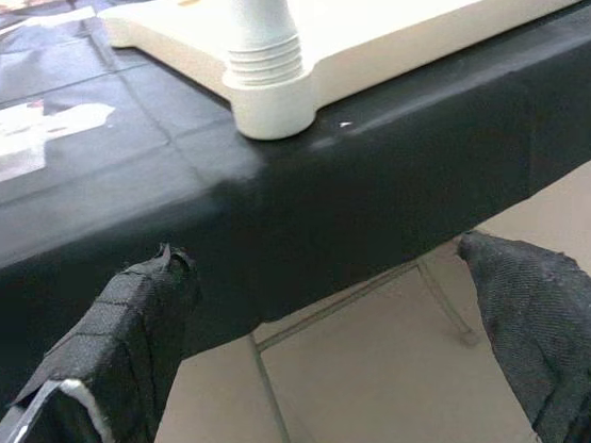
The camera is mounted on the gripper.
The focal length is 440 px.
Operator: Need depth of the spot at pixel <133, 281> from the camera.
Robot: Looks like 8.1 cm.
Operator: Does the spot at pixel <268, 216> appear closer to the camera than the spot at pixel <526, 77> in this picture? True or false?
Robot: true
Operator: Verify: the spot at pixel <232, 329> has smaller depth from the camera than the spot at pixel <579, 81>. True or false?
Robot: true
